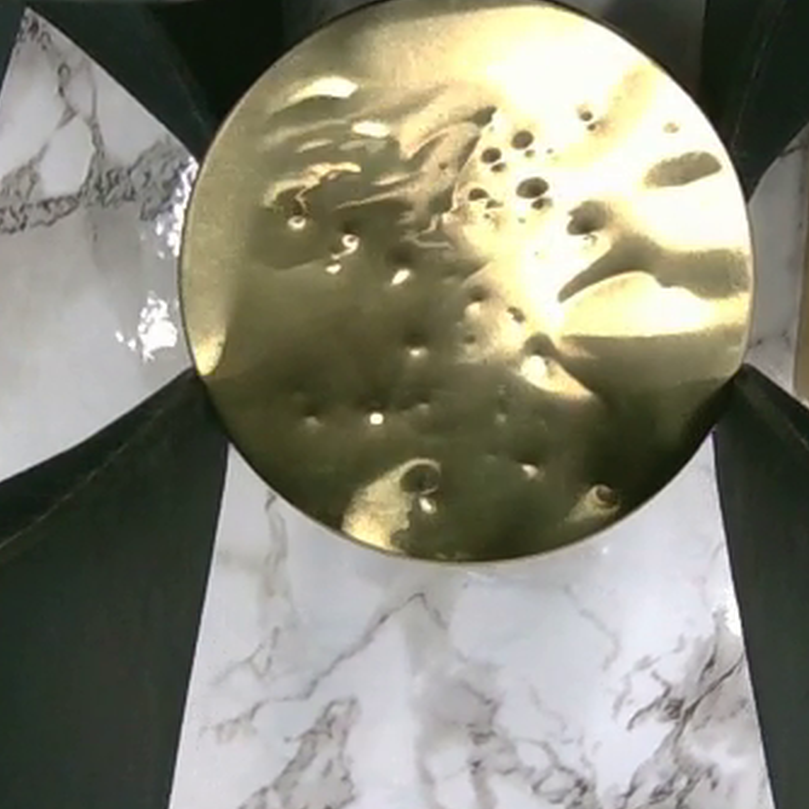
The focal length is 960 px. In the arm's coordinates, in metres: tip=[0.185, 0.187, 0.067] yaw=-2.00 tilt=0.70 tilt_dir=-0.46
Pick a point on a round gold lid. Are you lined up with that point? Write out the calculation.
Round gold lid: pixel (471, 270)
Where the gripper would land if lowered vertically: (474, 389)
Gap right in the picture ≈ 0.000 m
Gap up in the picture ≈ 0.021 m
Picture right, in the arm's axes = (cos(yaw), sin(yaw)) = (cos(-2.00), sin(-2.00)) = (-0.416, -0.909)
Picture up, in the arm's axes = (-sin(yaw), cos(yaw)) = (0.909, -0.416)
Move = gap right · picture right + gap up · picture up = 0.000 · (-0.416, -0.909) + 0.021 · (0.909, -0.416) = (0.019, -0.009) m
Goal = tip + move = (0.185, 0.187) + (0.019, -0.009) = (0.204, 0.178) m
Distance to move = √(0.019² + (-0.009)²) = 0.021 m
Lined up (within 0.02 m)? 0.021 ≥ 0.02, so no
